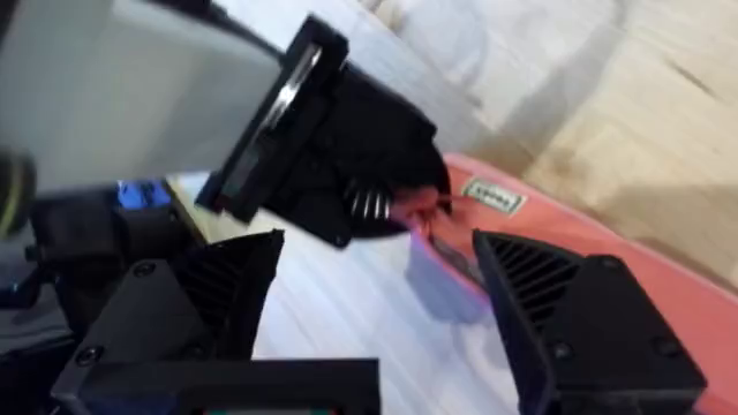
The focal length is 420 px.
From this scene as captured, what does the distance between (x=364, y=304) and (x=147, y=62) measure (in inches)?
10.99

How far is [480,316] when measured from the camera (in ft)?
1.012

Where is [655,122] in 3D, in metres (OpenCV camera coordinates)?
(0.169, -0.047, 0.253)

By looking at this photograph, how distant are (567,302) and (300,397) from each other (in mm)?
81

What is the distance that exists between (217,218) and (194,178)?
0.057 metres

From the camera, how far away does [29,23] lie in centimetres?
8.4

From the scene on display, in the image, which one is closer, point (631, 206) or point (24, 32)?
point (24, 32)

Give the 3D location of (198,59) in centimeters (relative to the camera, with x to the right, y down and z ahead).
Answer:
(-5.4, -4.4, 13.0)

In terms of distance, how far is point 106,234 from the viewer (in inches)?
15.33

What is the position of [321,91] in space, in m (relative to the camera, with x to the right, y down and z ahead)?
(-0.024, -0.049, 0.189)

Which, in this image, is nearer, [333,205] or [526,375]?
[526,375]

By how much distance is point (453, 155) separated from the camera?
30.9 centimetres

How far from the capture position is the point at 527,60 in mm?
289

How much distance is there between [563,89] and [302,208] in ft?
0.619

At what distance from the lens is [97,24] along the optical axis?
0.096 m

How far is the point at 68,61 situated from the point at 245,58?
6.2 centimetres

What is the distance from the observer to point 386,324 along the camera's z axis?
1.141 ft

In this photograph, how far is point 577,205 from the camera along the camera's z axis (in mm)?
275

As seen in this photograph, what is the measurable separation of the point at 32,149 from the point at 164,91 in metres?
0.038

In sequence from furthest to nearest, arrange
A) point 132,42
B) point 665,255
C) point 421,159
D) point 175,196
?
point 175,196, point 665,255, point 421,159, point 132,42

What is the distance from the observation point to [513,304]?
13.3 centimetres

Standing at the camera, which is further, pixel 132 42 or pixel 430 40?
pixel 430 40

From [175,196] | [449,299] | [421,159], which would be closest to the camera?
[421,159]
